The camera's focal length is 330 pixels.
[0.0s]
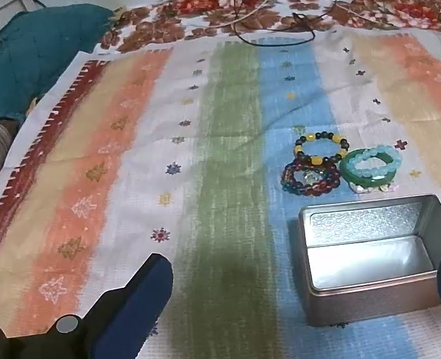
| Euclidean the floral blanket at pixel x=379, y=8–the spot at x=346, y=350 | 92.8 centimetres. |
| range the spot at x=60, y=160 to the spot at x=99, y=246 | 23.1 centimetres. |
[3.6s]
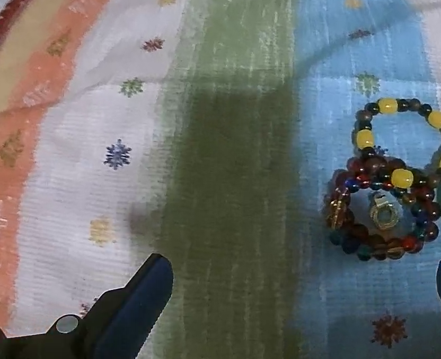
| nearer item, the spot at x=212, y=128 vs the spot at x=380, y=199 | The spot at x=380, y=199. |
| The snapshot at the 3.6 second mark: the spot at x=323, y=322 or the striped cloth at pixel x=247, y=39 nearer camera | The spot at x=323, y=322. |
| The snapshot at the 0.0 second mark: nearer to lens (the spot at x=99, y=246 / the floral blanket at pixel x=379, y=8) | The spot at x=99, y=246. |
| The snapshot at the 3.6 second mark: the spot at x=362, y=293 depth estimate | 17.1 centimetres. |
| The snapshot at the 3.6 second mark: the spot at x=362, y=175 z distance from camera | 19.2 centimetres. |
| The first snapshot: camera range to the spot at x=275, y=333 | 27.0 centimetres. |
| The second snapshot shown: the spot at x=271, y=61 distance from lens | 24.8 centimetres. |
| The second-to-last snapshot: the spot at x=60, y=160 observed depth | 53.3 centimetres. |
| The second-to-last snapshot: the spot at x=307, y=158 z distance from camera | 43.0 centimetres. |
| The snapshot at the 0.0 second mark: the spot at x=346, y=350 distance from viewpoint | 24.2 centimetres. |
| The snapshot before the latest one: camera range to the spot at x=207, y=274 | 33.0 centimetres. |
